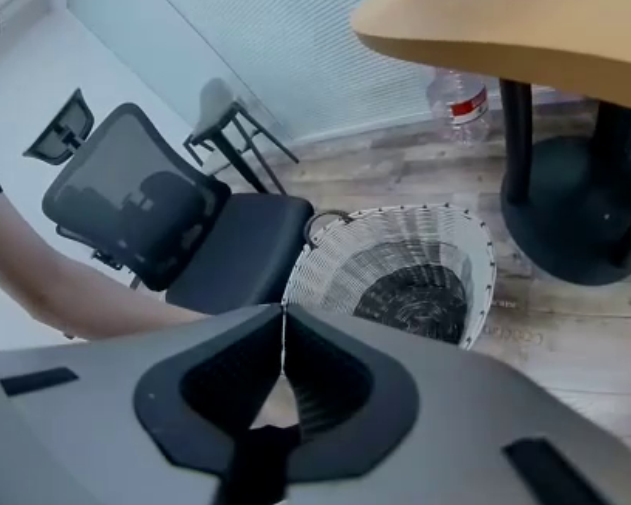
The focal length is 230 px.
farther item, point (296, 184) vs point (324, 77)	Point (296, 184)
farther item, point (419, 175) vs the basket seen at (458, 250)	Point (419, 175)
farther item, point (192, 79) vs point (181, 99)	Point (181, 99)
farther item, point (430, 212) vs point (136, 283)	Point (136, 283)
